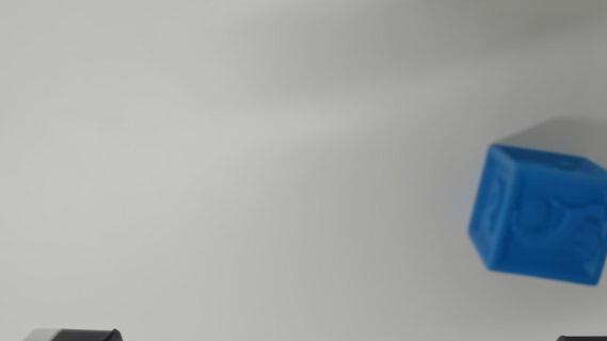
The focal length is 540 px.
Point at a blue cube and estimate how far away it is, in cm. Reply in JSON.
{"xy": [548, 208], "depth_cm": 25.4}
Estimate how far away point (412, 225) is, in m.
0.310
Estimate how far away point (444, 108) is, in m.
0.289
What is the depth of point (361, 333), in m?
0.331
